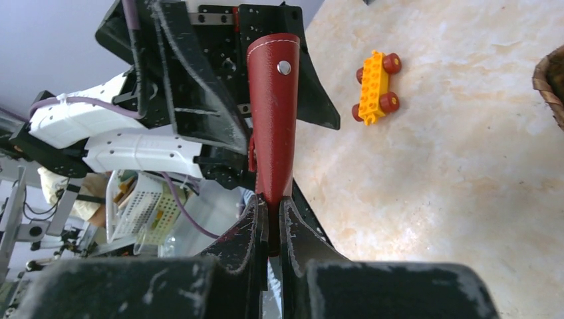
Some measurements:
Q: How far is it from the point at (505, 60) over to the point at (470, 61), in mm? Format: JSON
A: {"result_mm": 37}
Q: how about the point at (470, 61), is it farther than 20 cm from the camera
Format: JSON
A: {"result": true}
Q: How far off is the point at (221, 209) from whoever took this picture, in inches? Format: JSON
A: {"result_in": 27.4}
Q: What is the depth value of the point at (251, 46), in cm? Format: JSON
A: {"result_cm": 13.5}
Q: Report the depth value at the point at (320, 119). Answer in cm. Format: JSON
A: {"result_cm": 23.8}
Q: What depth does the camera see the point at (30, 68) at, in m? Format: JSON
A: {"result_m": 0.606}
